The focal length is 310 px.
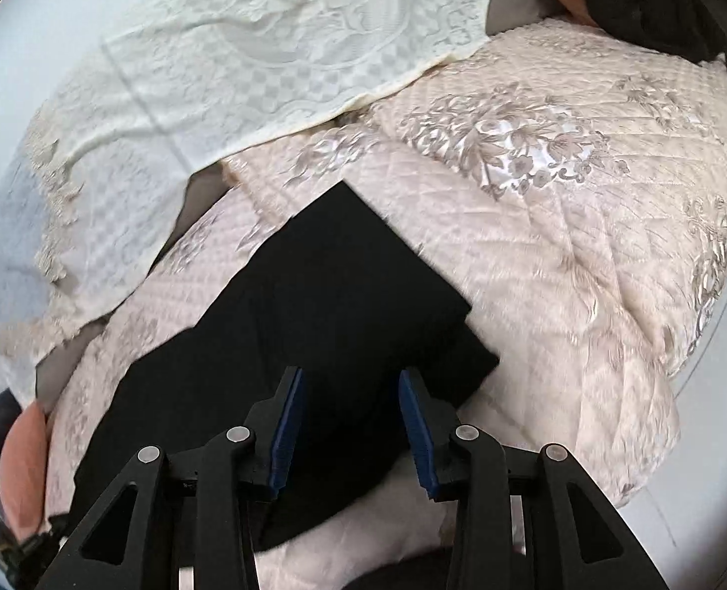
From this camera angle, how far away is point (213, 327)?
0.723ft

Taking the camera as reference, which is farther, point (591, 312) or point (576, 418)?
point (591, 312)

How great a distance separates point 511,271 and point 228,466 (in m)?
0.161

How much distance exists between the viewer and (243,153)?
45.0cm

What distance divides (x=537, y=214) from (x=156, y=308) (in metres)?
0.483

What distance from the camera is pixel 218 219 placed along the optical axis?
43.7cm

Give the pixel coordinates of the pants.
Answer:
(313,312)

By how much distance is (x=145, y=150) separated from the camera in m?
0.415

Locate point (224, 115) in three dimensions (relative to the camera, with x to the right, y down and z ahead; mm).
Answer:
(-240, -318, 432)

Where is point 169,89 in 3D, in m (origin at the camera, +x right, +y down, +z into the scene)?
(-0.345, -0.375, 0.379)

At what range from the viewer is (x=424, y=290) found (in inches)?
6.24

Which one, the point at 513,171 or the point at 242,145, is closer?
the point at 513,171

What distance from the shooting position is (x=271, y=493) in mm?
63

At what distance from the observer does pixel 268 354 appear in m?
0.182

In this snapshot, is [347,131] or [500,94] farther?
[347,131]

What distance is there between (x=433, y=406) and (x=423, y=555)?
0.087 metres

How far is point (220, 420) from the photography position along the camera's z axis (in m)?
0.173

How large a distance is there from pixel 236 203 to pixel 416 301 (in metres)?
0.387
